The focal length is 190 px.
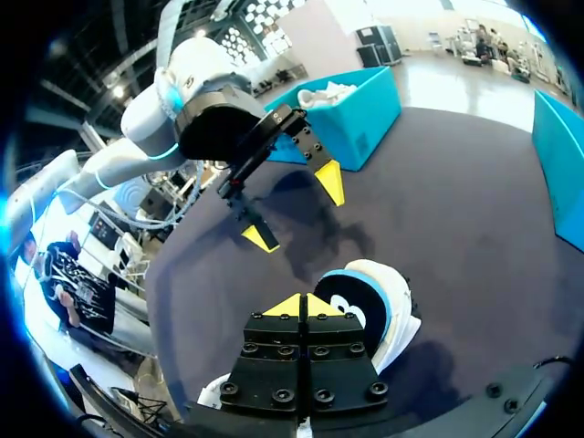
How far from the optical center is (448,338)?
138mm

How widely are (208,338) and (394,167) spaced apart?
0.47m

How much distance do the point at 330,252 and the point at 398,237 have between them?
0.10 metres

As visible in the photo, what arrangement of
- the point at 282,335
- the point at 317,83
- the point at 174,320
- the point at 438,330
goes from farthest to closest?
1. the point at 317,83
2. the point at 174,320
3. the point at 438,330
4. the point at 282,335

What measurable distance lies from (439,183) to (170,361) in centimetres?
65.4

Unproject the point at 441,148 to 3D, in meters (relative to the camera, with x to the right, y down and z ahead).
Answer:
(0.275, -0.154, 0.294)

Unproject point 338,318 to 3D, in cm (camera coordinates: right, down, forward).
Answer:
(1.5, 4.4, 8.1)

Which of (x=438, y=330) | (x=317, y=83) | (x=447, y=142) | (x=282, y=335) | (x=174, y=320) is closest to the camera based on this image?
(x=282, y=335)

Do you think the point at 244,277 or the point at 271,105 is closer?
the point at 244,277

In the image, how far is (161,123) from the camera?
0.18 meters

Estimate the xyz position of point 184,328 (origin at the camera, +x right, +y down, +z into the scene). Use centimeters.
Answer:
(-26.2, 22.8, 31.4)

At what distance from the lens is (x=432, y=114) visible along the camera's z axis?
36.9 cm

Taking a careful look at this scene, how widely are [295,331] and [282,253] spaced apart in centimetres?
25.2

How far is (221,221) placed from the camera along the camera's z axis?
490 millimetres

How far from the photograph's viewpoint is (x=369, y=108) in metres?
0.32

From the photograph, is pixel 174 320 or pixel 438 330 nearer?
pixel 438 330

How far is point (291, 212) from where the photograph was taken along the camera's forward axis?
1.231ft

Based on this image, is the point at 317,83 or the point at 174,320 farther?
the point at 317,83

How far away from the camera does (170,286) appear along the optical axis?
0.44 meters

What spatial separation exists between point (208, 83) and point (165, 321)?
529 mm

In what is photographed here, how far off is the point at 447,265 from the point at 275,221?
311 millimetres

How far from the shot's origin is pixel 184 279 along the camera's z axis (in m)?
0.42

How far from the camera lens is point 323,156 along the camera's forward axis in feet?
0.52
